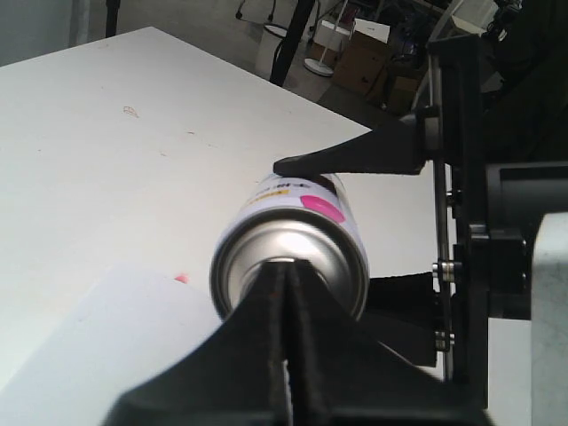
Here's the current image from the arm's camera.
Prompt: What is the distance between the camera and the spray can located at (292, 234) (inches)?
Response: 5.5

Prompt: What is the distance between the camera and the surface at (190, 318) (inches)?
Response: 11.8

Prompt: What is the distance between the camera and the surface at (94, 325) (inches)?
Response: 10.7

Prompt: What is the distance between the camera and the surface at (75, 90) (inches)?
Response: 19.0

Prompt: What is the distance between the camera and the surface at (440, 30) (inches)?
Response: 134.3

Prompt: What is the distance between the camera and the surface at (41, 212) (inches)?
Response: 12.9

